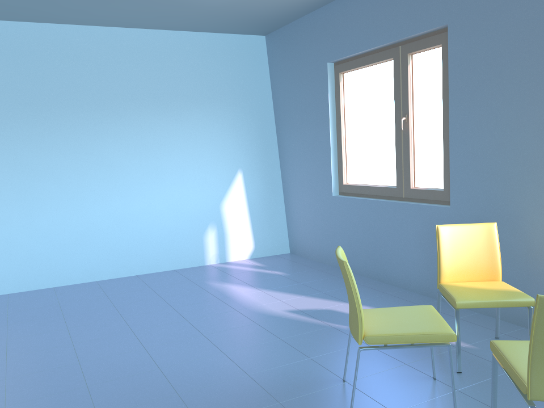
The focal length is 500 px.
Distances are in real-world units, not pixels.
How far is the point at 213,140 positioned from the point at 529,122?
327cm

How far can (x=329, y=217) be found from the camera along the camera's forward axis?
4.99 meters

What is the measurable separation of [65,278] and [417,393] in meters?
3.61

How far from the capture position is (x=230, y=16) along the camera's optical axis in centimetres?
490

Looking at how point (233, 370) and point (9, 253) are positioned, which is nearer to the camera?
point (233, 370)

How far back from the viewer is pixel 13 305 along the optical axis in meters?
4.24

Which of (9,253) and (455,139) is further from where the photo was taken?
(9,253)

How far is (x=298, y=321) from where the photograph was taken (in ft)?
11.4

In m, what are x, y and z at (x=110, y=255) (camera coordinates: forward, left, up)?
(4.97, 1.60, -0.51)

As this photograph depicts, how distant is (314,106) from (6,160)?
294 centimetres

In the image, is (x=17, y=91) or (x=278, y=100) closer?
(x=17, y=91)

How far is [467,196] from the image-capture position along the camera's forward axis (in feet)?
11.3

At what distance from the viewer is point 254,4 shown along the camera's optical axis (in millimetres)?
4549

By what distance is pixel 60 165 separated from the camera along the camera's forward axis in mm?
4743

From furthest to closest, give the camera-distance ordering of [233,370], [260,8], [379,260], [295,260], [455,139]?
[295,260]
[260,8]
[379,260]
[455,139]
[233,370]

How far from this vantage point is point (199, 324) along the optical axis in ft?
11.5

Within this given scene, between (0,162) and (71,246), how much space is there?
991 millimetres

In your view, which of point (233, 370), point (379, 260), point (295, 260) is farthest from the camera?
point (295, 260)

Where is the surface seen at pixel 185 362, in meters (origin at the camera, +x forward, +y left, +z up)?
(2.89, 0.50, -0.91)

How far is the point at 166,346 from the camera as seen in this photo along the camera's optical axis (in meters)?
3.14

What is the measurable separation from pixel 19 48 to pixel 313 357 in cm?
390

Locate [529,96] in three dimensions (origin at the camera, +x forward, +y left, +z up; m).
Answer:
(2.99, -1.52, 0.63)

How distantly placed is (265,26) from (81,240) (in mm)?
2913
